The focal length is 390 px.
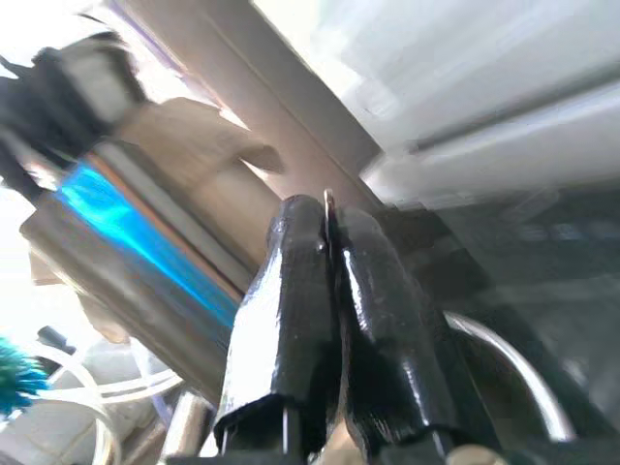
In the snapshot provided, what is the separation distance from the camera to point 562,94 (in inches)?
9.78

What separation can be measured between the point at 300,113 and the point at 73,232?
35.0cm

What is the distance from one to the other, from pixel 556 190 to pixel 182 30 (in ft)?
1.566

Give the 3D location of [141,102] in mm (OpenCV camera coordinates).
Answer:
(-165, -123, 382)

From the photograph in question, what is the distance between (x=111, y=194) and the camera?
0.985 feet

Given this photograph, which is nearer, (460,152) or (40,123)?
(40,123)

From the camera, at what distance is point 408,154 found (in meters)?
0.433

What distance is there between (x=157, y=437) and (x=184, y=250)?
0.817 feet

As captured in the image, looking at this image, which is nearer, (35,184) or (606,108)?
(606,108)

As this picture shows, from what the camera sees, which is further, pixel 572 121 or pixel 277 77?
pixel 277 77

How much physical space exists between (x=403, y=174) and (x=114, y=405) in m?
0.430

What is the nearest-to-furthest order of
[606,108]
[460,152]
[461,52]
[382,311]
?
[382,311], [606,108], [461,52], [460,152]

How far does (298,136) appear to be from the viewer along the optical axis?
1.849ft

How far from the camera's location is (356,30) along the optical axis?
1.161 feet

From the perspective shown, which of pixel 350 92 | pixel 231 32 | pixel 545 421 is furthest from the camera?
pixel 231 32

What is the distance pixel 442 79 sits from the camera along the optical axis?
31.6 centimetres

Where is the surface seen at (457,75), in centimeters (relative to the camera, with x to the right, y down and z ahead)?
(11.4, -11.7, 30.0)

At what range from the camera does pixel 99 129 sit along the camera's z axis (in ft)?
1.100

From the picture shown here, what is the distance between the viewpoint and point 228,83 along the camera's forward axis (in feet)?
1.745

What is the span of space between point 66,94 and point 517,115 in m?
0.356

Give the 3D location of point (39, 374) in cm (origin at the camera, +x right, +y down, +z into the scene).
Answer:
(-26.0, 14.2, 37.2)

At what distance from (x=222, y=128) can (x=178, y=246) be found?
0.163 metres

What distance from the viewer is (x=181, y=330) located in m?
0.322
